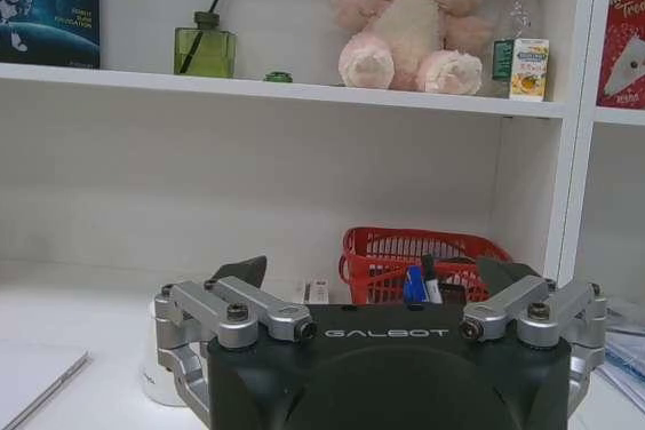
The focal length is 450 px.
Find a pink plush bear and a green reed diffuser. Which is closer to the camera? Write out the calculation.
Pink plush bear: pixel (420, 41), depth ≈ 63.5 cm
Green reed diffuser: pixel (204, 47), depth ≈ 73.2 cm
Compare the depths: 63.5 < 73.2
Answer: pink plush bear
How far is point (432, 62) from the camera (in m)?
0.587
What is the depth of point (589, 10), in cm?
52.5
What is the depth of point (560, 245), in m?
0.557
